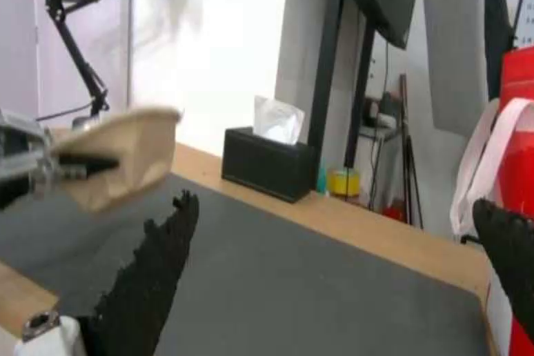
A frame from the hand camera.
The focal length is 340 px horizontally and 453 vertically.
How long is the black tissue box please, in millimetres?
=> 233 millimetres
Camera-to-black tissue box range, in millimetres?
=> 796 millimetres
